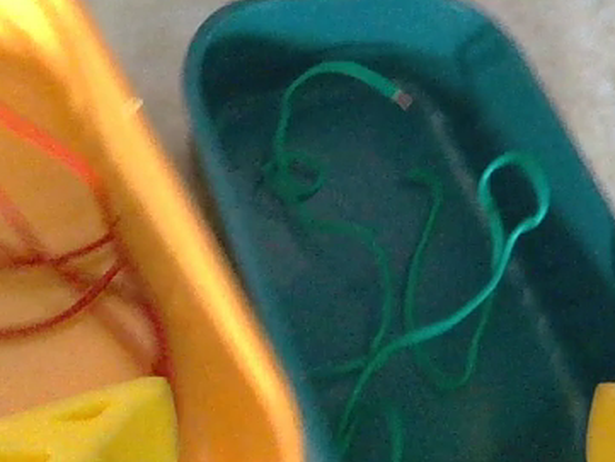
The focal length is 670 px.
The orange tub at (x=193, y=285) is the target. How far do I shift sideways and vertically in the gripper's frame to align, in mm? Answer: Left by 63 mm, down by 61 mm
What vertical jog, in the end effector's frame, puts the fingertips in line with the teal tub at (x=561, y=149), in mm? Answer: Down by 54 mm
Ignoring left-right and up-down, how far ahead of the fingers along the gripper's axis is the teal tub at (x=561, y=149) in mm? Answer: 212 mm
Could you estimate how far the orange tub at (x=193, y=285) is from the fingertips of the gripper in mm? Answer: 145 mm
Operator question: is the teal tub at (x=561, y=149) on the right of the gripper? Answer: Yep
